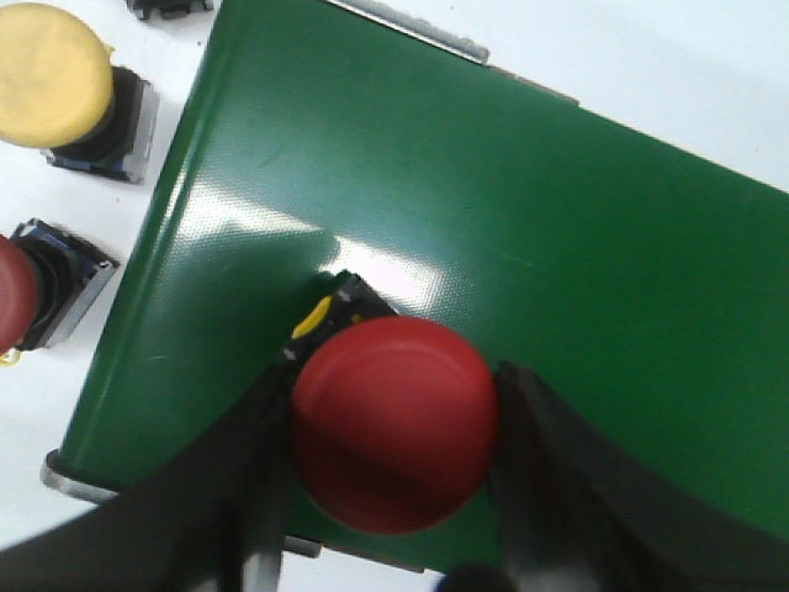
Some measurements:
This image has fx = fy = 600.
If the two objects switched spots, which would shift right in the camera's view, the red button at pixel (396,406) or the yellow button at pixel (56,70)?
the yellow button
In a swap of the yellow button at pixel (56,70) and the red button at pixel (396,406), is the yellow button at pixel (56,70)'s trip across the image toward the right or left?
right
